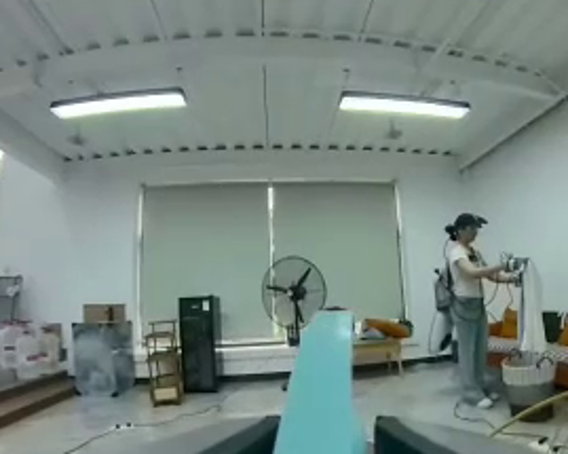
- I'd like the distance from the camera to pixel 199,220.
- It's 4.14 m away.
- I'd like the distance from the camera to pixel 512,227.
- It's 3.10 m away.
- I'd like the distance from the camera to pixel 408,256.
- It's 3.85 m away.
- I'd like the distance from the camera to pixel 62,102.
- It's 2.35 m away.
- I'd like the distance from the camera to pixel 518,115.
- It's 2.80 m away.
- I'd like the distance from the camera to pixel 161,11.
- It's 1.98 m away.
